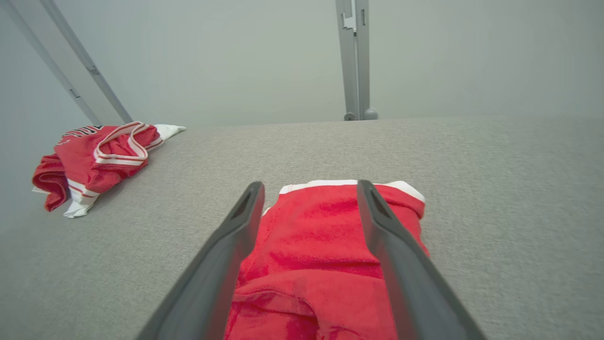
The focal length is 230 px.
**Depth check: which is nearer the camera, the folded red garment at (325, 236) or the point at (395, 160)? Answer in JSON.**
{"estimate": "folded red garment at (325, 236)"}

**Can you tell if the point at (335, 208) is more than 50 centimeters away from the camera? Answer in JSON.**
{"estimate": false}

